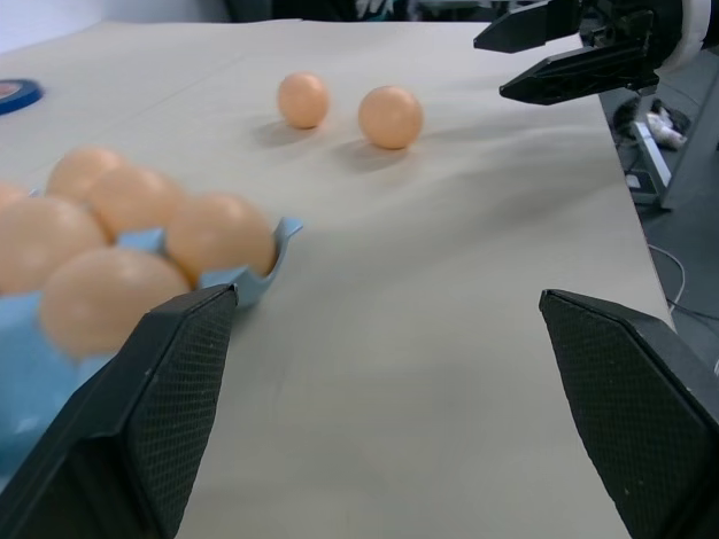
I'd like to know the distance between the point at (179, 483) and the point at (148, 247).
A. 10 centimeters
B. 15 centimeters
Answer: B. 15 centimeters
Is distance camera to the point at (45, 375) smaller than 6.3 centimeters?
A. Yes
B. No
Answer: B. No
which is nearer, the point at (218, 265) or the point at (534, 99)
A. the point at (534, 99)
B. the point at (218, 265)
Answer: B. the point at (218, 265)
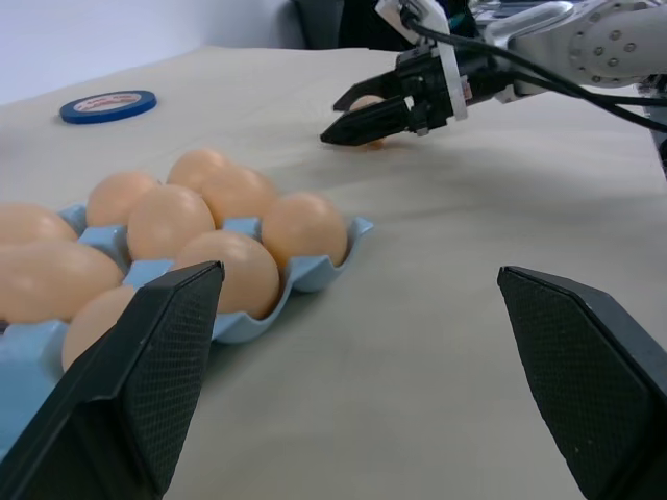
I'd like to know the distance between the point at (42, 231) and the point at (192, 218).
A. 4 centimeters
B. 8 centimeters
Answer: B. 8 centimeters
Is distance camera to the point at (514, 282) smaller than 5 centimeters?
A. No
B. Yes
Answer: A. No
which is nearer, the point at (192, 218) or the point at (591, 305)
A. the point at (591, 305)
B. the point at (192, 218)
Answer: A. the point at (591, 305)
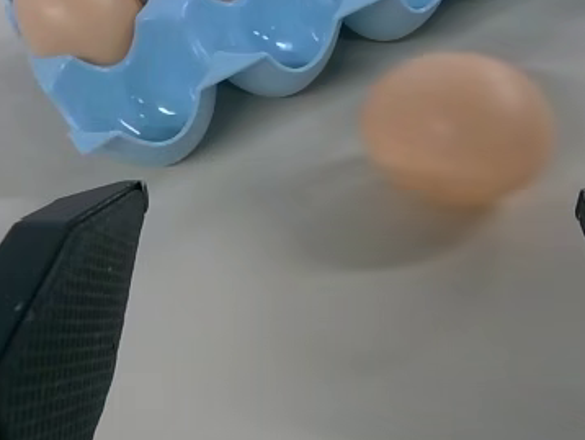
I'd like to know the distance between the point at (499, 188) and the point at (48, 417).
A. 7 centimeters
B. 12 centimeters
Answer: B. 12 centimeters
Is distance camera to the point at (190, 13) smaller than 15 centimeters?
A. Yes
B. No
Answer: B. No
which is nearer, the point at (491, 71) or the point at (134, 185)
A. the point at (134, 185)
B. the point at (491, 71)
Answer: A. the point at (134, 185)
